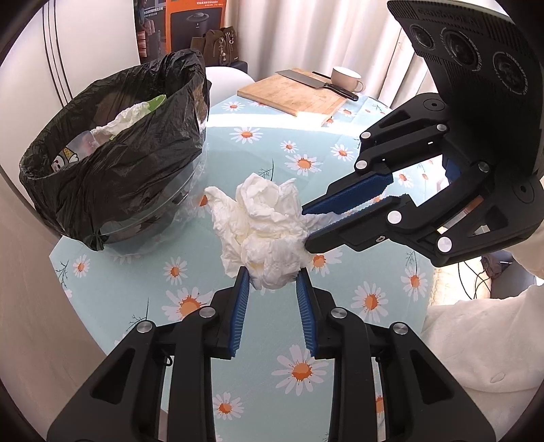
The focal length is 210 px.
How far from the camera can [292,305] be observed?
244 millimetres

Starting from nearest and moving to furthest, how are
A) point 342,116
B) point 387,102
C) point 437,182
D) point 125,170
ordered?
point 125,170 → point 437,182 → point 342,116 → point 387,102

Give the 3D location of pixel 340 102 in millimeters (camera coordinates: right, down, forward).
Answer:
(202, -350, 522)

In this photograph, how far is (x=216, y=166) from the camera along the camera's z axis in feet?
1.146

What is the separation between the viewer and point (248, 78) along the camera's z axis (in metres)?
0.539

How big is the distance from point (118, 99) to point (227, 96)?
14.09 inches

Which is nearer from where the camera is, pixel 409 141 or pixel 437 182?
pixel 409 141

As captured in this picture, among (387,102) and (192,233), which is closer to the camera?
(192,233)

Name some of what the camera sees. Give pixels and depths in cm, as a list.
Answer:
- wooden cutting board (292, 92): 51.1 cm
- crumpled white tissue wad (265, 221): 11.6 cm
- white chair (227, 75): 50.4 cm
- black-bagged bin (112, 164): 11.0 cm
- white cup (347, 78): 52.7 cm
- cleaver (305, 79): 57.5 cm

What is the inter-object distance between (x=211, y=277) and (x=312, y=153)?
0.295m

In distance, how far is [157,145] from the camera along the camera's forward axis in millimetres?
138

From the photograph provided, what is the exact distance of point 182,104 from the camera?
144 mm

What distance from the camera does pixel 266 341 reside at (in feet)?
0.712

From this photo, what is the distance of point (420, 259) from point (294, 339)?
25.5cm

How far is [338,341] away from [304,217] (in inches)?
2.86

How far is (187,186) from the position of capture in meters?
0.228

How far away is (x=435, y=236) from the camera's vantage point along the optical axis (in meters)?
0.072

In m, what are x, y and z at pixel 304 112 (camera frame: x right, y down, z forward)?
(0.080, -0.262, 0.452)
